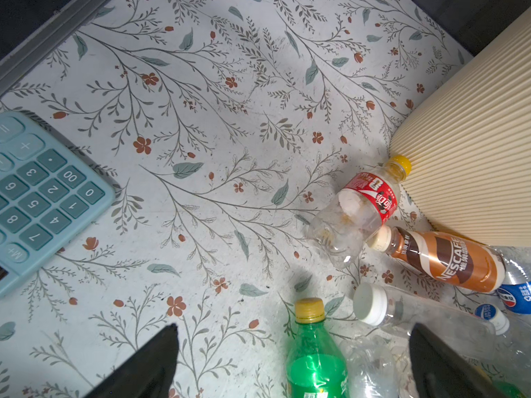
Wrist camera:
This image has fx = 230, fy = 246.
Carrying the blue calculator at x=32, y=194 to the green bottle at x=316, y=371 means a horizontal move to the right in the frame.
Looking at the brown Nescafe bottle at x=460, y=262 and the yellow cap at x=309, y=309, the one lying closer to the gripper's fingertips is the yellow cap.
